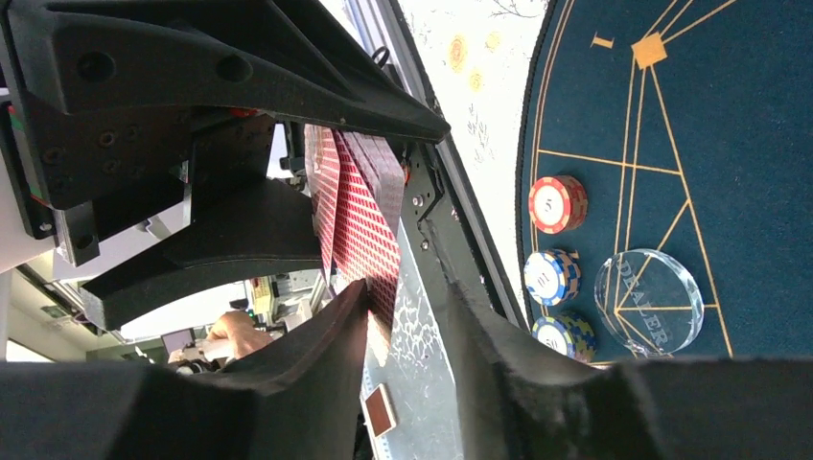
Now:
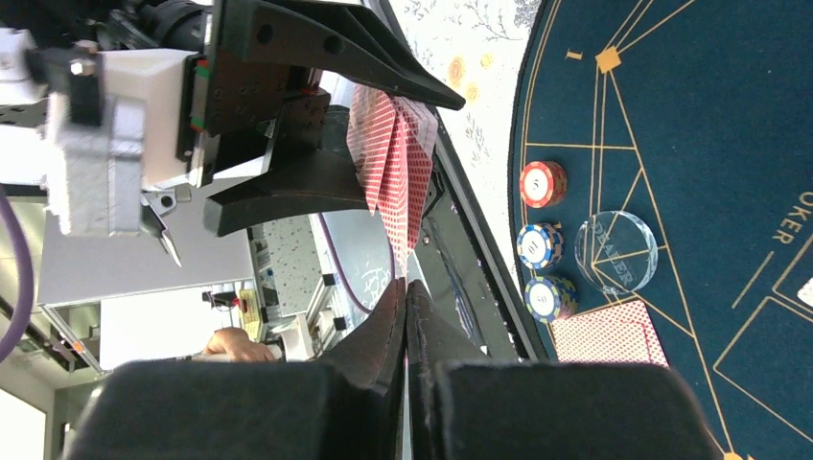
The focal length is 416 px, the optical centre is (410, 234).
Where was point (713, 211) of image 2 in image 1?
[790, 273]
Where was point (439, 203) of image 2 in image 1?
[438, 207]
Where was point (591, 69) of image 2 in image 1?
[624, 62]
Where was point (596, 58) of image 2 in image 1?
[633, 48]
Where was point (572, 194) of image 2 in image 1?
[594, 219]
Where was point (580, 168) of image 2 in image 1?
[605, 188]
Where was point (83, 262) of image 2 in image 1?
hidden
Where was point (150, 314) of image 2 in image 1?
hidden
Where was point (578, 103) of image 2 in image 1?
[606, 105]
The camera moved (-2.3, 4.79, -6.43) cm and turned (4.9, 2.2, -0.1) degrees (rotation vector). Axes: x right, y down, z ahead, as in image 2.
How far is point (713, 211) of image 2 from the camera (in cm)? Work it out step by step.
Same point in image 1: (790, 273)
Lens distortion: small
Corrected for the turn = (790, 273) rotated by (-4.9, -2.2, 0.1) degrees = (766, 308)
Disparity in y = 308 - 211 = 97 px
Pixels from centre = 308 - 234 = 74 px
Depth = (focal length * move down - pixels from centre * move ahead) / disparity = (416 * 4.79 - 74 * (-6.43)) / 97 = (1992.64 - (-475.82)) / 97 = 2468.46 / 97 = 25.4 cm
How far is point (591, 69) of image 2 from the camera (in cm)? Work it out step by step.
Same point in image 1: (624, 62)
Lens distortion: small
Corrected for the turn = (624, 62) rotated by (-4.9, -2.2, 0.1) degrees = (598, 105)
Disparity in y = 105 - 69 = 36 px
Pixels from centre = 105 - 234 = -129 px
Depth = (focal length * move down - pixels from centre * move ahead) / disparity = (416 * 4.79 - (-129) * (-6.43)) / 36 = (1992.64 - 829.47) / 36 = 1163.17 / 36 = 32.3 cm
